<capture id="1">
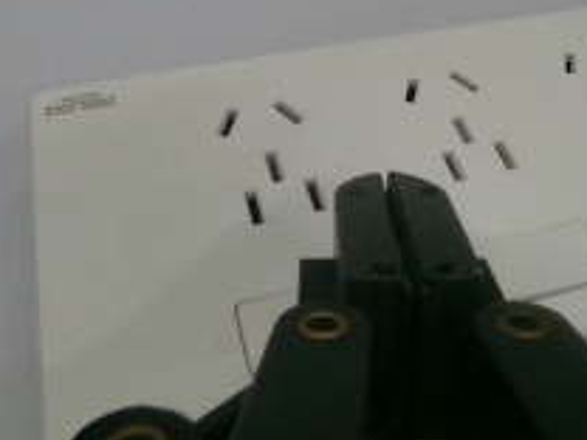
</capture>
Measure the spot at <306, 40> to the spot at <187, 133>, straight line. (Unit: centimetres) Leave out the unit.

7.1

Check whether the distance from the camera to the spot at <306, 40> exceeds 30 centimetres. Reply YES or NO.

NO

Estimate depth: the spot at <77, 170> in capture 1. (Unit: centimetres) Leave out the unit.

12.7

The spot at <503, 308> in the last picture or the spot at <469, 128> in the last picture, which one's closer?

spot at <503, 308> in the last picture

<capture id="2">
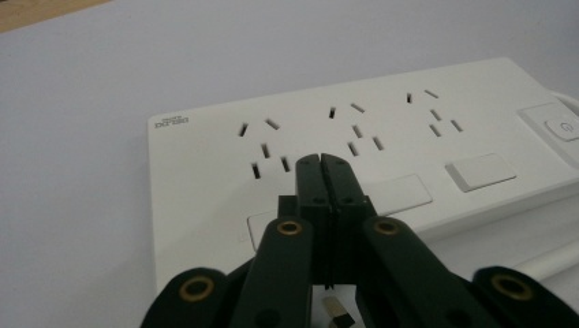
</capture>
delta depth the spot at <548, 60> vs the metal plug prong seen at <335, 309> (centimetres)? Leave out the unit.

13.4

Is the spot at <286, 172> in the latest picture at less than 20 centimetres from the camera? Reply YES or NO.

YES

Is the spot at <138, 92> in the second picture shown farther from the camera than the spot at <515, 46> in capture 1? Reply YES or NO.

YES

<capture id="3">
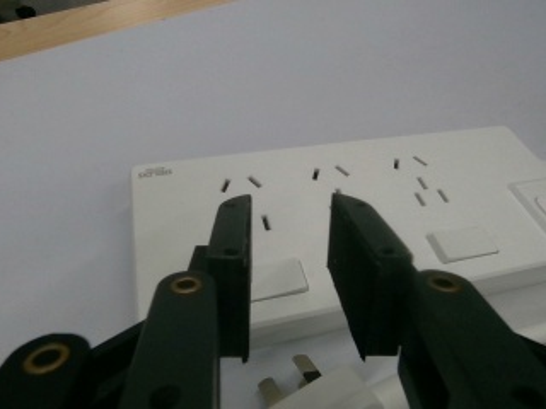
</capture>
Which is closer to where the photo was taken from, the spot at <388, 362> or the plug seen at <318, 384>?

plug seen at <318, 384>

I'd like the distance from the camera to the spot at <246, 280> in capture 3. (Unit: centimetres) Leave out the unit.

7.9

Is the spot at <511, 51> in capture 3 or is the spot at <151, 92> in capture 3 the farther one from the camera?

spot at <511, 51> in capture 3

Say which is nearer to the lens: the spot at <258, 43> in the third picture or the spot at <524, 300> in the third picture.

spot at <524, 300> in the third picture

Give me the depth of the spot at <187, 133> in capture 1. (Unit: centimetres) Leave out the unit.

13.3

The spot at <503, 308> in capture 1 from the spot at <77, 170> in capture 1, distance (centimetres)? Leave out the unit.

9.0

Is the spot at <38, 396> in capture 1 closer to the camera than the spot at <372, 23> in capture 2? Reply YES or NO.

YES

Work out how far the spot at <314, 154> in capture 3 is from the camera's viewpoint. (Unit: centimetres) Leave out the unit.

18.8

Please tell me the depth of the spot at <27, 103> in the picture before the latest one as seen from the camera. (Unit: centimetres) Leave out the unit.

17.1

